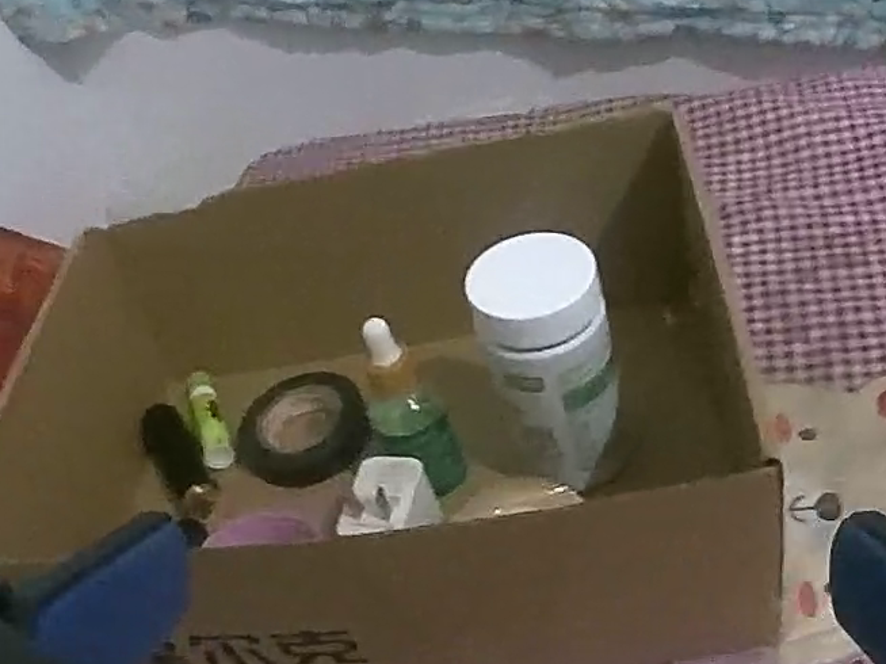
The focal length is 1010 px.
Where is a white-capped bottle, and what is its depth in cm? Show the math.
Position in the image: (545, 354)
Edges: (492, 378), (612, 346)
Apparent size = sqrt((612 - 492)^2 + (378 - 346)^2) = 124 px
Actual size: about 4.8 cm
Depth = focal length * actual size / apparent size = 1010 * 4.8 / 124 = 39.1 cm
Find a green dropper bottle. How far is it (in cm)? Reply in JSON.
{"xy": [408, 415], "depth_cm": 41.1}
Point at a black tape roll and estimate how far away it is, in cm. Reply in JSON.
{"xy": [304, 427], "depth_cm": 48.5}
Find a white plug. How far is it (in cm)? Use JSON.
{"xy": [392, 499], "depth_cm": 38.6}
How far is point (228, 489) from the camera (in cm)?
46.7
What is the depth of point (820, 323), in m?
0.48
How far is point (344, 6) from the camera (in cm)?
111.4
